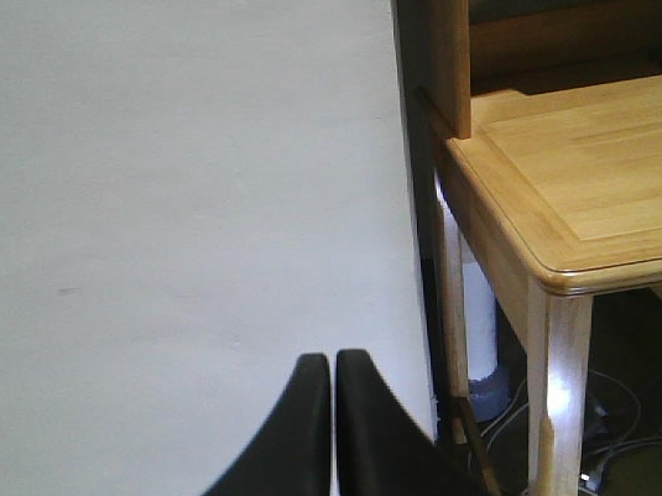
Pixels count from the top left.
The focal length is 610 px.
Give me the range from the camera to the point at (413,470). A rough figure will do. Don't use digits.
three inches

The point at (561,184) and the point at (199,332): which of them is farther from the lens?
the point at (199,332)

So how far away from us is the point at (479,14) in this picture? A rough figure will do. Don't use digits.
thirty-five inches

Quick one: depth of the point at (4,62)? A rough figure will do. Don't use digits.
twenty-six inches

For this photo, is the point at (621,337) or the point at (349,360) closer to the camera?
the point at (349,360)

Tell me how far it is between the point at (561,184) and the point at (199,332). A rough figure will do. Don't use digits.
twenty inches

